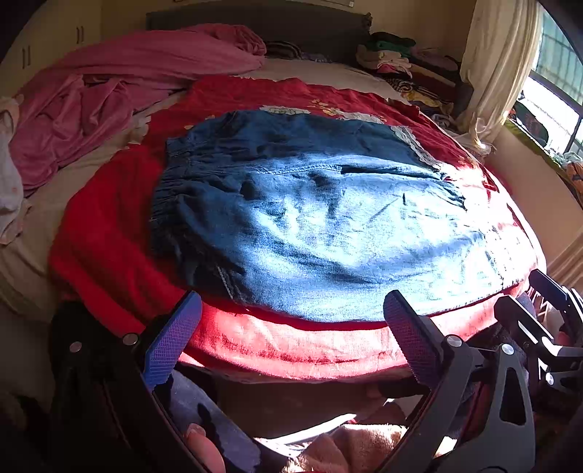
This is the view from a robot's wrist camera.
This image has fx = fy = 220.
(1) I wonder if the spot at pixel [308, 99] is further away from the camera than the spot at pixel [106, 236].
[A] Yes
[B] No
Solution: A
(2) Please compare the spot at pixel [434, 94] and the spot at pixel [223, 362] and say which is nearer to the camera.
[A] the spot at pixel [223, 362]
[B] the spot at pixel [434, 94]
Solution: A
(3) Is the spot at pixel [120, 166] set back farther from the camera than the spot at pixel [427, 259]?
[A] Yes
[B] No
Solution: A
